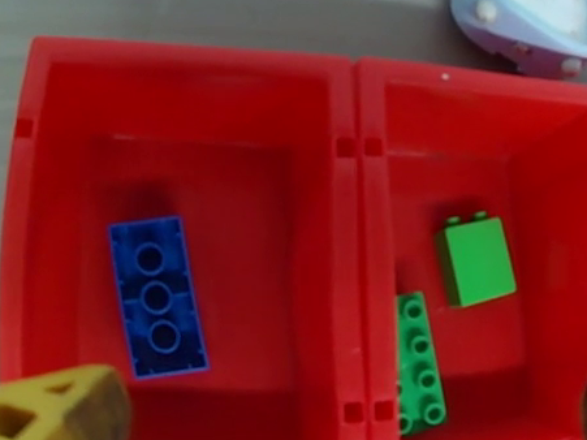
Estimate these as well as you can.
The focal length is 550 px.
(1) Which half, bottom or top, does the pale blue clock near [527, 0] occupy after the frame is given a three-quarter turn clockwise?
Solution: top
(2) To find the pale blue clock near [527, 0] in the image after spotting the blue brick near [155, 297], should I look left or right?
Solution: right
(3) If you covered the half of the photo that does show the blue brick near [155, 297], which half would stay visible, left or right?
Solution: right
